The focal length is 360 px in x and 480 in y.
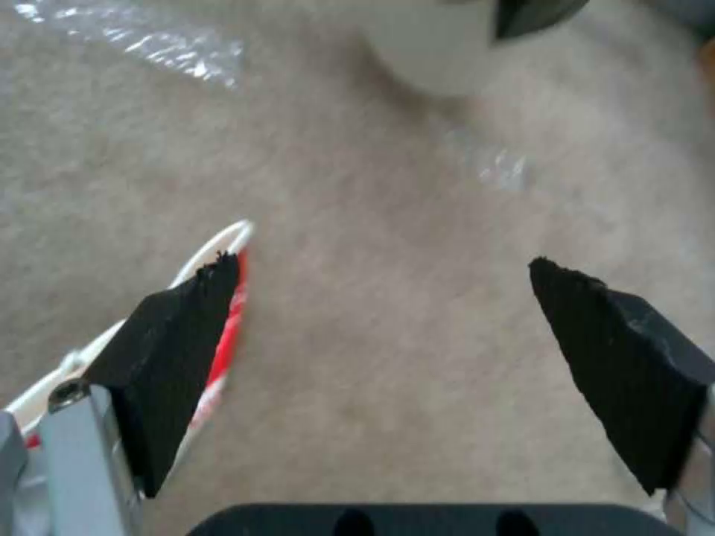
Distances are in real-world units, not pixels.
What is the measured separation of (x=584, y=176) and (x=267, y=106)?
1.538ft

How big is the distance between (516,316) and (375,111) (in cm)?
24.4

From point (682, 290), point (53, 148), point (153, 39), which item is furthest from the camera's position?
point (682, 290)

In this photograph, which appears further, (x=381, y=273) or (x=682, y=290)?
(x=682, y=290)

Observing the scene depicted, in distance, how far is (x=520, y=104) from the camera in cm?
53.9

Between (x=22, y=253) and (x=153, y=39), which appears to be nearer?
(x=22, y=253)

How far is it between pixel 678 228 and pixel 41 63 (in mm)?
864

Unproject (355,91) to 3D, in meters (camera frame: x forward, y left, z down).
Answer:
(0.429, 0.003, -0.158)

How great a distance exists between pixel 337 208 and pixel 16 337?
0.861 ft

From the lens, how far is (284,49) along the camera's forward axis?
40.9cm

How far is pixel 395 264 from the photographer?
0.380 meters

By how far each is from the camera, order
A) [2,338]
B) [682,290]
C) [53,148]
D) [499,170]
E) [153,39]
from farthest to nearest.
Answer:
[682,290] → [499,170] → [153,39] → [53,148] → [2,338]

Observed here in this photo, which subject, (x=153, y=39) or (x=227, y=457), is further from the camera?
(x=153, y=39)

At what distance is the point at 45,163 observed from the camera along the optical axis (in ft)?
0.951

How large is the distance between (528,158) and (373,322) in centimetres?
31.5

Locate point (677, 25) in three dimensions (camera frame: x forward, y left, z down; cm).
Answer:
(82.5, -72.6, -41.6)

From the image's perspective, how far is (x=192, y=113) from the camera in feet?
1.141

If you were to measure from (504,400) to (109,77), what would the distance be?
0.452 metres

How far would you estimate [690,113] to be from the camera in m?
0.740

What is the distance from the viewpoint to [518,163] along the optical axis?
1.639 ft

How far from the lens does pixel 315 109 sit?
1.314 ft

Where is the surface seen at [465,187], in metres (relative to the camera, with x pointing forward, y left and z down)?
(0.448, -0.132, -0.075)

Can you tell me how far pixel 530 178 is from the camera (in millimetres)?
499
